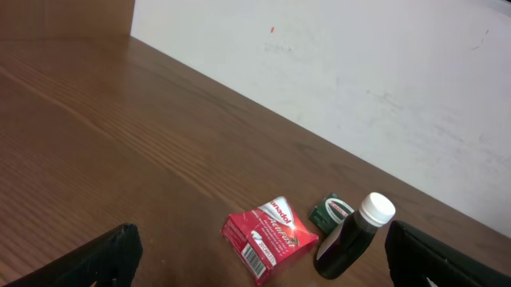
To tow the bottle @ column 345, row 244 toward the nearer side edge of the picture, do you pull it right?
yes
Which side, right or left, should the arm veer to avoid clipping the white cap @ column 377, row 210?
left
